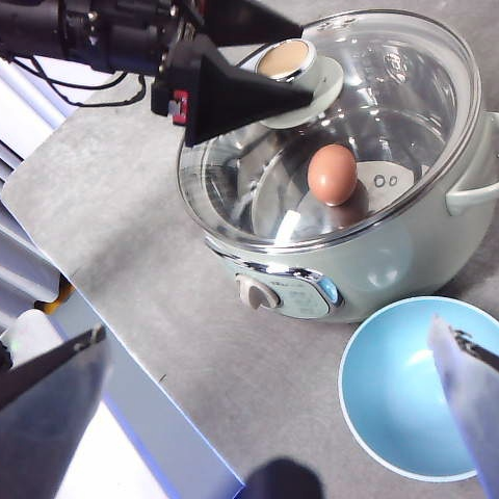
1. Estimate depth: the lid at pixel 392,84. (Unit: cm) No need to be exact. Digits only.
39
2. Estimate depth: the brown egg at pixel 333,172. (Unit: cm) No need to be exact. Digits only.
38
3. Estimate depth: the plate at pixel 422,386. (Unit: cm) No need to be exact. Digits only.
35
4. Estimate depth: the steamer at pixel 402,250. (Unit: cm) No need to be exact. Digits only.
31
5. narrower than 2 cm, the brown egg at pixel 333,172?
no
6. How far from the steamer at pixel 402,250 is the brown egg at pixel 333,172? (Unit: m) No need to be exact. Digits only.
0.10
